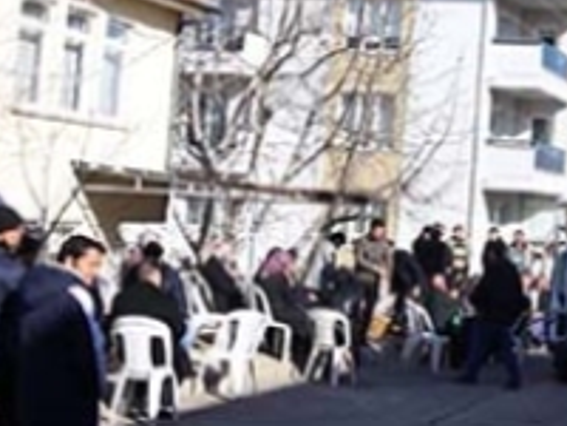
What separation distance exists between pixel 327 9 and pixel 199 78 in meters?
2.81

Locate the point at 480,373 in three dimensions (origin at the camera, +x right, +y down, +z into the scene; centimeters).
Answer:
(244, 200, 1983)

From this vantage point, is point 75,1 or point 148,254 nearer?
point 148,254

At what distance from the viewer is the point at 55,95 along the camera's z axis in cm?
2349

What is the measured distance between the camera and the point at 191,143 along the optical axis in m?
28.3

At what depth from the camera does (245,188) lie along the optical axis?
25988 millimetres

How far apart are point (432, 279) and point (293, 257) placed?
7.30 ft

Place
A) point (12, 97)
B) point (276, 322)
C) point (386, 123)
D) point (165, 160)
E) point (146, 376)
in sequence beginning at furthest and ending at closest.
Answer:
point (386, 123), point (165, 160), point (12, 97), point (276, 322), point (146, 376)

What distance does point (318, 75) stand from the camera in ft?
128

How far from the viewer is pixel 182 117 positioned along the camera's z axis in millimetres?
30654

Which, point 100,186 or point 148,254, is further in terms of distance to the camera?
point 100,186

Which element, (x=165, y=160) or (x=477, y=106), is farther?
(x=477, y=106)

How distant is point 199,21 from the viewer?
29631 mm

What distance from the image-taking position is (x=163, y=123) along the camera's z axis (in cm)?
2720

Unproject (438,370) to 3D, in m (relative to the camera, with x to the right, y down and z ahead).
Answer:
(1.94, 1.98, 20.09)

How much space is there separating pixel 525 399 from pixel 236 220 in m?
11.6

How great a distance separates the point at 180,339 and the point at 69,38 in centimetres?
964

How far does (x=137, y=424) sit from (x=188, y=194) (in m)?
12.6

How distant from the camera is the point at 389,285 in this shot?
871 inches

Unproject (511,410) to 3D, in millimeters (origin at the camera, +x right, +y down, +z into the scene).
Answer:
(2265, 1973, 15846)

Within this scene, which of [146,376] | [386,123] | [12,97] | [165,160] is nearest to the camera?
[146,376]

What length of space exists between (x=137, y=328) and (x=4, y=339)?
558cm

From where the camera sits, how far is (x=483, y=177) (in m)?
47.1
